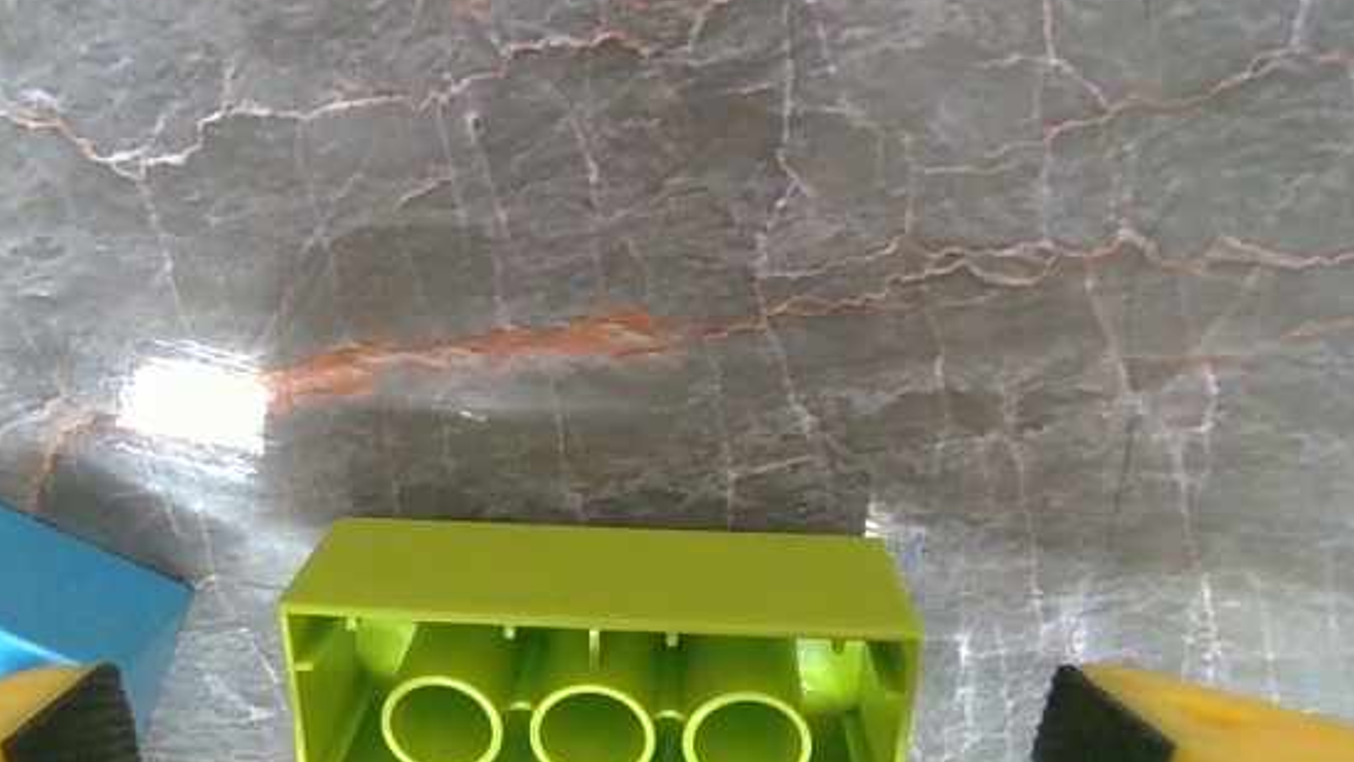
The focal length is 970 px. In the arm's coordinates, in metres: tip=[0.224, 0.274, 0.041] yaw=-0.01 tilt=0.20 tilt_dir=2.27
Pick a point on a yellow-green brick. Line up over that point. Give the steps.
Yellow-green brick: pixel (600, 701)
Spot straight below the gripper: (588, 682)
Gap right in the image ≈ 0.000 m
Gap up in the image ≈ -0.007 m
Image right, in the arm's axes = (cos(yaw), sin(yaw)) = (cos(-0.01), sin(-0.01)) = (1.000, -0.010)
Image up, in the arm's axes = (-sin(yaw), cos(yaw)) = (0.010, 1.000)
Move = gap right × image right + gap up × image up = 0.000 × (1.000, -0.010) + (-0.007) × (0.010, 1.000) = (0.000, -0.007) m
Target = tip + move = (0.224, 0.274) + (0.000, -0.007) = (0.224, 0.267) m
Length of the move = √(0.000² + (-0.007)²) = 0.007 m
Lined up before moving (within 0.02 m)? 0.007 < 0.02, so yes
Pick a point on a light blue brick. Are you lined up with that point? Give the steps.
Light blue brick: pixel (6, 615)
Spot straight below the gripper: (588, 682)
Gap right in the image ≈ -0.067 m
Gap up in the image ≈ -0.001 m
Image right, in the arm's axes = (cos(yaw), sin(yaw)) = (cos(-0.01), sin(-0.01)) = (1.000, -0.010)
Image up, in the arm's axes = (-sin(yaw), cos(yaw)) = (0.010, 1.000)
Move = gap right × image right + gap up × image up = -0.067 × (1.000, -0.010) + (-0.001) × (0.010, 1.000) = (-0.067, 0.000) m
Target = tip + move = (0.224, 0.274) + (-0.067, 0.000) = (0.157, 0.274) m
Length of the move = √((-0.067)² + 0.000²) = 0.067 m
Lined up (within 0.02 m)? 0.067 ≥ 0.02, so no
